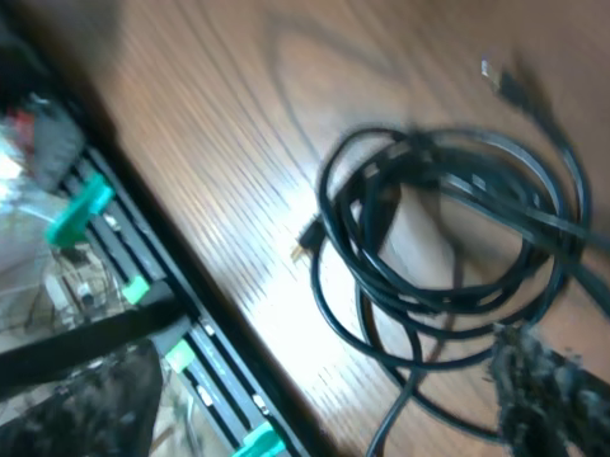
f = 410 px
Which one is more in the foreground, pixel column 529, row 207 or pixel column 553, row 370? pixel column 553, row 370
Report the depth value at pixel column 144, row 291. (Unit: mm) approx. 330 mm
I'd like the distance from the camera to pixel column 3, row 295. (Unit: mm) approx. 1654 mm
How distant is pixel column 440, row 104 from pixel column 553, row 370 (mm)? approx. 202 mm
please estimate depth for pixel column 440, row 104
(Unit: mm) approx. 246 mm
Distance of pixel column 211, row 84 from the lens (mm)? approx. 314 mm
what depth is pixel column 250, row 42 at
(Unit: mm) approx. 297 mm
